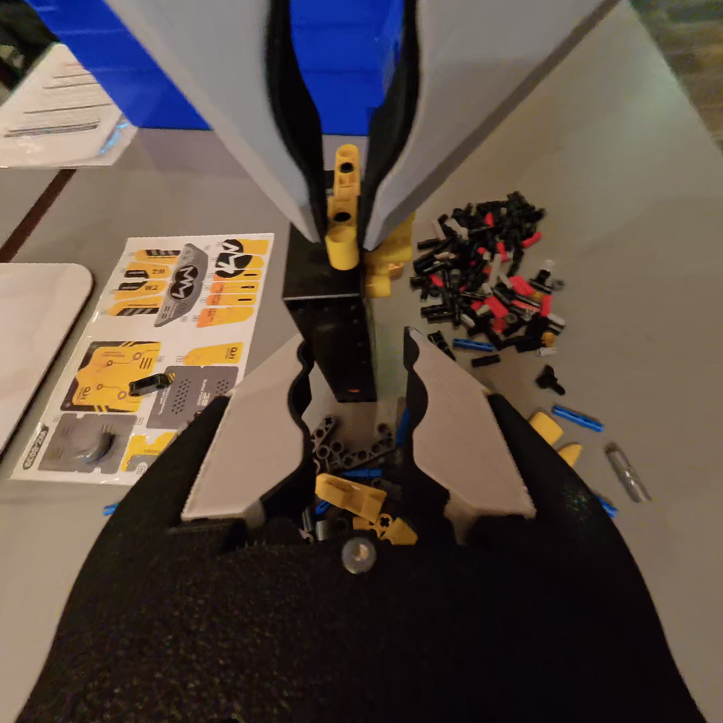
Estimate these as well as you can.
The picture puts the black block at [332, 309] at a depth of 9 centimeters.
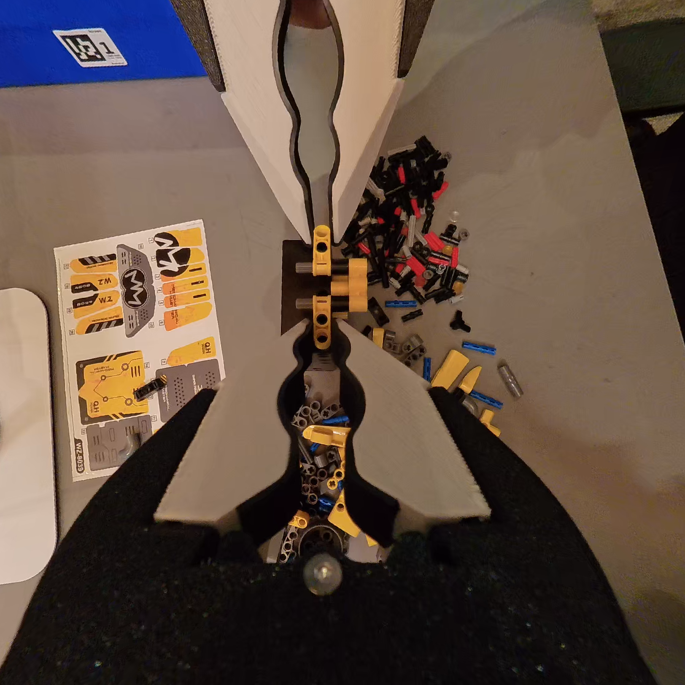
The picture puts the blue box at [30, 9] at a depth of 24 centimeters.
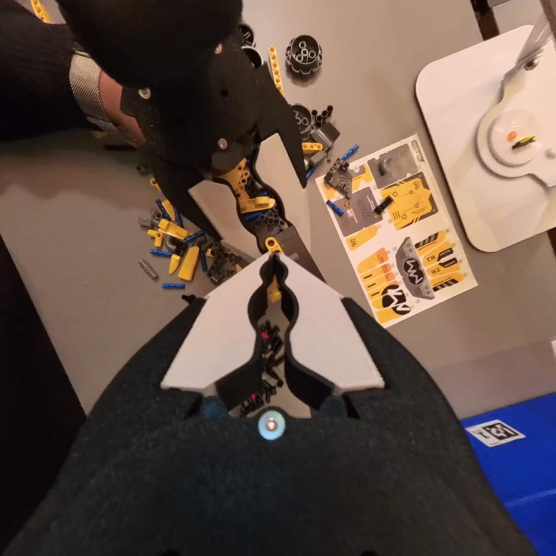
The picture puts the spot at [193, 61] at a depth of 7 centimeters.
